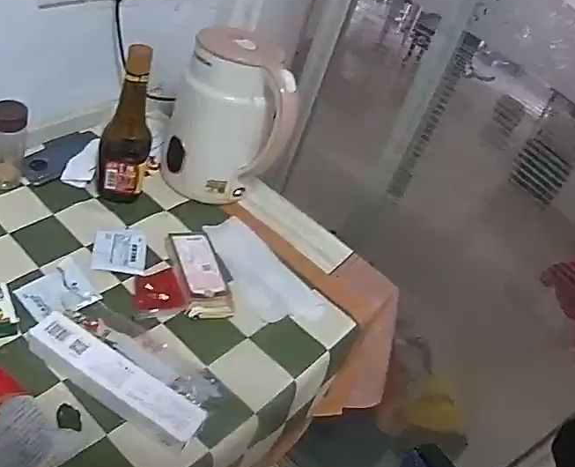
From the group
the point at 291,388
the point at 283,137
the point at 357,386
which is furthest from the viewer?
the point at 357,386

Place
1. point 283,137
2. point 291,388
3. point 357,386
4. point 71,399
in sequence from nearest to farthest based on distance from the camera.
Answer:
point 71,399, point 291,388, point 283,137, point 357,386

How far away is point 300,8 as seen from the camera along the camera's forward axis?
2.763 feet

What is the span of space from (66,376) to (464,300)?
0.656 metres

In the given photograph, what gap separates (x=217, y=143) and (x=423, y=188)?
13.80 inches

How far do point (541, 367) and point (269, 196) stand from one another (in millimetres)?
547

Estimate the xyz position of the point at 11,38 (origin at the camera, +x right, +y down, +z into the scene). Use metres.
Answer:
(-0.359, -0.277, 0.629)

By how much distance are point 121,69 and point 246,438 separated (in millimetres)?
620

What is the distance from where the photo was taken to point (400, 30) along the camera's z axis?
78.7 centimetres

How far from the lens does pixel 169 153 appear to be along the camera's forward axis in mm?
791

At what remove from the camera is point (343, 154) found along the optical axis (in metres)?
0.931

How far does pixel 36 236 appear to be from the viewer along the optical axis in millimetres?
645

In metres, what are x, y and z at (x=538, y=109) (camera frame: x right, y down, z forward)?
(0.370, -0.182, 0.711)

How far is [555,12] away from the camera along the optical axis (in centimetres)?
64.1

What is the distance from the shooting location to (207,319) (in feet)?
2.108

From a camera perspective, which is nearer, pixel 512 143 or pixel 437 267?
pixel 512 143

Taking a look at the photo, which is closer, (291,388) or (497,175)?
(291,388)

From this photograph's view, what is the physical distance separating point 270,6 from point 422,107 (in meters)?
0.286

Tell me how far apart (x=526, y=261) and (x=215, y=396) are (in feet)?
1.751

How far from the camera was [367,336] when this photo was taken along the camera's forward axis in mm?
815

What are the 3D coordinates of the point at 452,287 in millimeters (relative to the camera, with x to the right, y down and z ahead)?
(287, 87, 900)

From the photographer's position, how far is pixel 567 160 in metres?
0.710

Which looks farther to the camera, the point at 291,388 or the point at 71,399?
the point at 291,388
